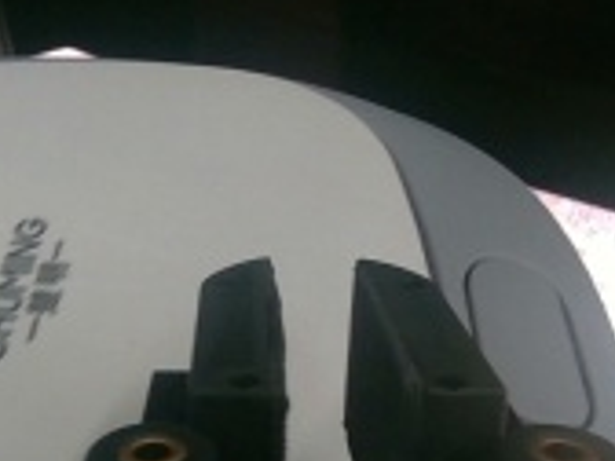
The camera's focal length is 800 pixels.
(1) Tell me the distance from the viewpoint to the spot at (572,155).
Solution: About 123.8 centimeters.
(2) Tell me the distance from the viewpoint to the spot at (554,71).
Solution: About 116.6 centimeters.
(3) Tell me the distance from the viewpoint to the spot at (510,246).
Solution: About 17.0 centimeters.
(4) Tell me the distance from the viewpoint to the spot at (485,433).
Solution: About 7.7 centimeters.
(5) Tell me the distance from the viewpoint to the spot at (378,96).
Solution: About 129.7 centimeters.
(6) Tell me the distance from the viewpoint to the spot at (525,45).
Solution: About 116.1 centimeters.
